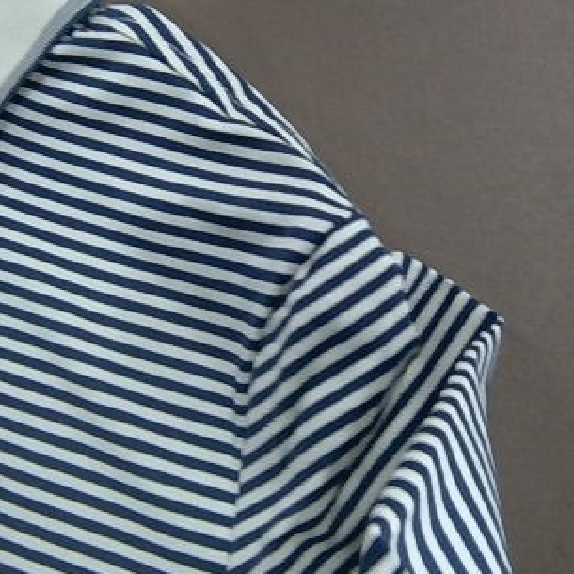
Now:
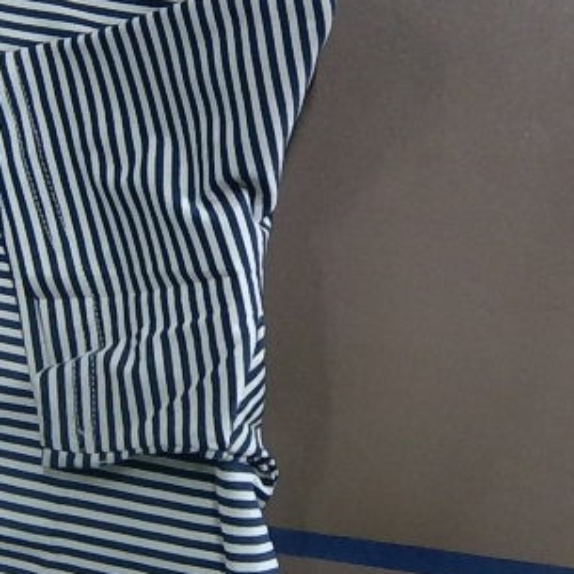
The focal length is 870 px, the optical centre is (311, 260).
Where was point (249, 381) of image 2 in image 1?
out of view
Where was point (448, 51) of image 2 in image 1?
out of view
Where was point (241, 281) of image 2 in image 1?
out of view
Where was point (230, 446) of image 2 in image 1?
out of view
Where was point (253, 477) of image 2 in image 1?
out of view
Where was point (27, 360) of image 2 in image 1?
out of view
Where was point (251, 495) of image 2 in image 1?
out of view
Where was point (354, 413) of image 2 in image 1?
out of view
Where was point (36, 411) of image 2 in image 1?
out of view
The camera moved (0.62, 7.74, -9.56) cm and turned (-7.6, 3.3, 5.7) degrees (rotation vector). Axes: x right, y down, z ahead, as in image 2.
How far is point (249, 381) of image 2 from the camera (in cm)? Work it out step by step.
Same point in image 1: out of view, so can't triangulate
Depth ≈ 31.5 cm
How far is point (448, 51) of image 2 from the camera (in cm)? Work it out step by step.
Same point in image 1: out of view, so can't triangulate
Depth ≈ 33.6 cm
